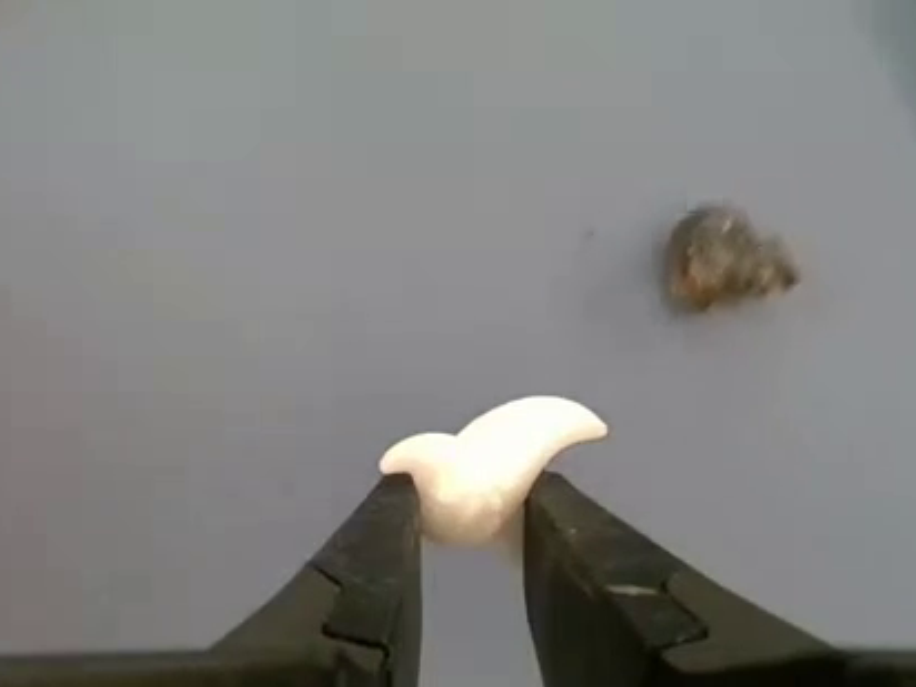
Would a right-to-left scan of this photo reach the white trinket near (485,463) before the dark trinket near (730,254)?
no
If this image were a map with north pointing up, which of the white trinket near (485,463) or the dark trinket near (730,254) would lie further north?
the dark trinket
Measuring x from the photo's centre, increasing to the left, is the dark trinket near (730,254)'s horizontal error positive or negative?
negative
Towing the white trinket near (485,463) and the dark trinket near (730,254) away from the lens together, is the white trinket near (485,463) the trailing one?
yes
